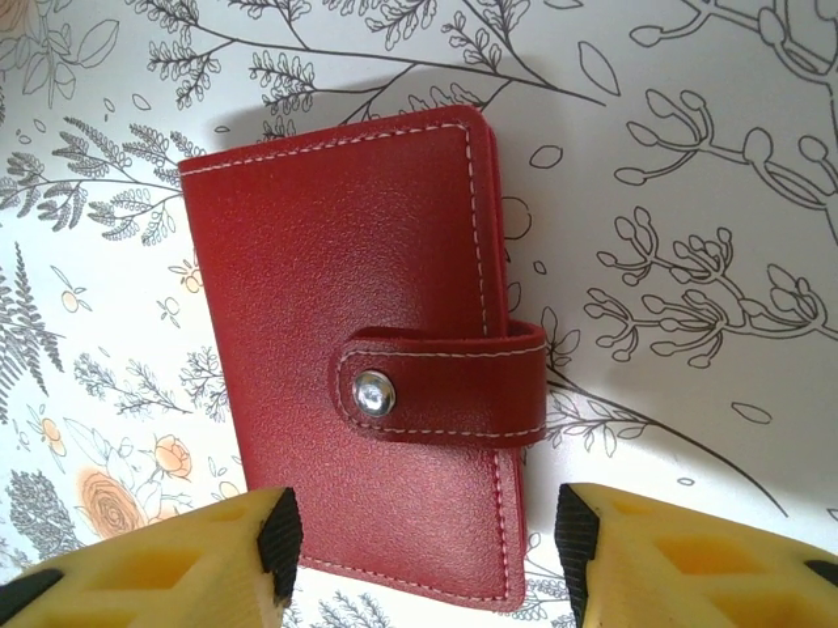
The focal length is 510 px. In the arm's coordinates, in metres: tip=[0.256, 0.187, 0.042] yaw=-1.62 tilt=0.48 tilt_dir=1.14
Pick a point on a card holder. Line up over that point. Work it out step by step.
Card holder: at (355, 380)
Going straight down, the gripper lands at: (456, 471)
Error right in the image ≈ -0.019 m
Error up in the image ≈ 0.019 m
Image right, in the arm's axes = (cos(yaw), sin(yaw)) = (cos(-1.62), sin(-1.62)) = (-0.049, -0.999)
Image up, in the arm's axes = (-sin(yaw), cos(yaw)) = (0.999, -0.049)
Move = error right * image right + error up * image up = -0.019 * (-0.049, -0.999) + 0.019 * (0.999, -0.049) = (0.020, 0.018) m
Target = tip + move = (0.256, 0.187) + (0.020, 0.018) = (0.276, 0.205) m
Length of the move = sqrt(0.020^2 + 0.018^2) = 0.027 m
Already lined up (within 0.02 m)? 0.027 >= 0.02, so no
